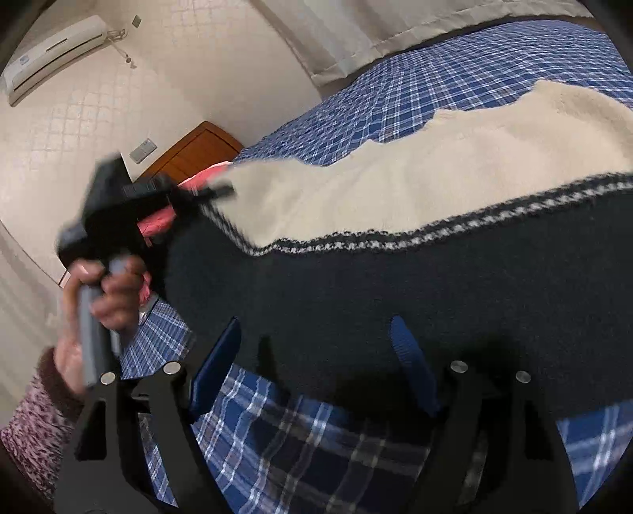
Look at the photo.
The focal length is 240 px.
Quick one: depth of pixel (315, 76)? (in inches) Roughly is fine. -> 35 inches.
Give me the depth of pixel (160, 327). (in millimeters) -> 430 millimeters.
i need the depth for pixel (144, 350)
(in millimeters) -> 419 millimeters.
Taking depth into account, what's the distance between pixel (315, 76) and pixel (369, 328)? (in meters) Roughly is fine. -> 1.15 meters.
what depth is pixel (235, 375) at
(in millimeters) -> 184 millimeters.
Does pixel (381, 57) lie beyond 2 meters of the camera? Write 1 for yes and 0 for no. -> 0
